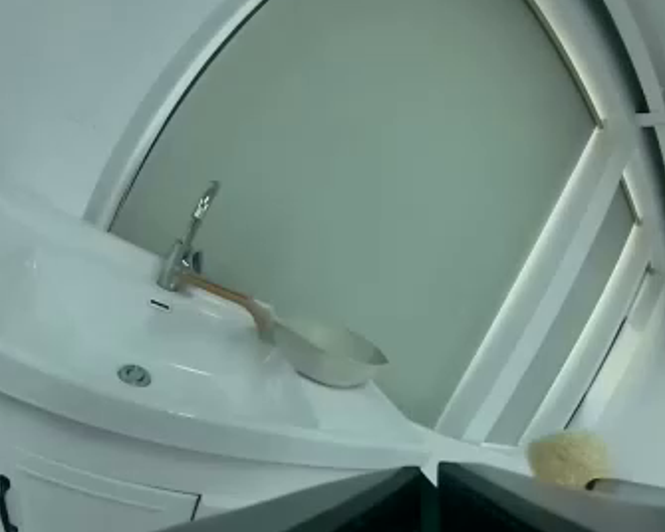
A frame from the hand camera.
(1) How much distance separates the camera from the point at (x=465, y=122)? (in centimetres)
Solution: 103.2 cm.
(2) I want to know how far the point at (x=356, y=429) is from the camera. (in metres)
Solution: Estimated at 0.488 m.
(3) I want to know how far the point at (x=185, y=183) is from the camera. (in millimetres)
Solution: Close to 823 mm.
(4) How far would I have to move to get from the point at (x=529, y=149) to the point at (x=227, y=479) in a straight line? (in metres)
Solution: 1.540 m or so.
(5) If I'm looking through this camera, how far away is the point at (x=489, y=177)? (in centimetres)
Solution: That's 111.4 cm.
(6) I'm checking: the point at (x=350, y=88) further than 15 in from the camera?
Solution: Yep
